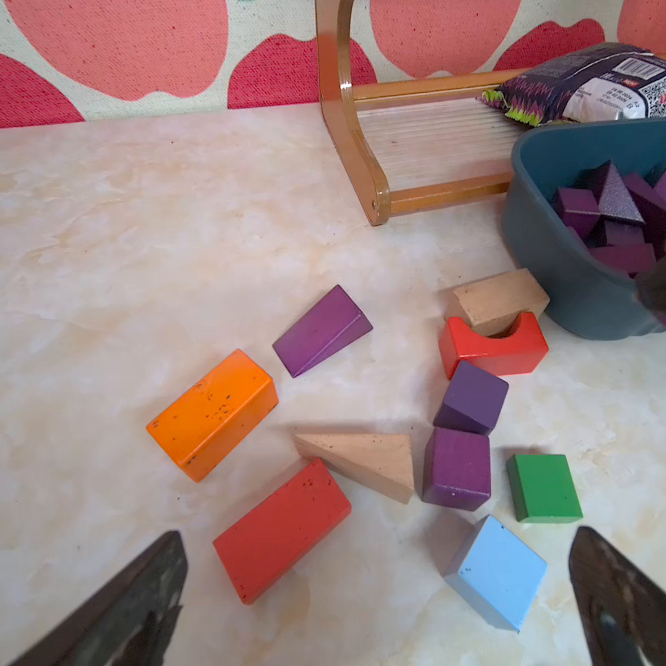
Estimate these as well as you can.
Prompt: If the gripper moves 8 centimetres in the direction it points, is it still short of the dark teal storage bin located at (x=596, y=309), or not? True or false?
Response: true

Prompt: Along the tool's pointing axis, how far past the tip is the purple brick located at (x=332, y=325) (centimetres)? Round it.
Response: 16 centimetres forward.

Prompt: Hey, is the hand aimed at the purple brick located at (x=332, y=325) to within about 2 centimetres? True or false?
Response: false

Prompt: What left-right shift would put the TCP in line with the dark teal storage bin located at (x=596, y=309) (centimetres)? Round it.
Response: I'd say 14 centimetres right.

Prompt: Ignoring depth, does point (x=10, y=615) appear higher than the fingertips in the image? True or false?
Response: False.

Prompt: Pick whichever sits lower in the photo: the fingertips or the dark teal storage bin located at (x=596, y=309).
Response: In the photo, the fingertips appear lower than the dark teal storage bin located at (x=596, y=309).

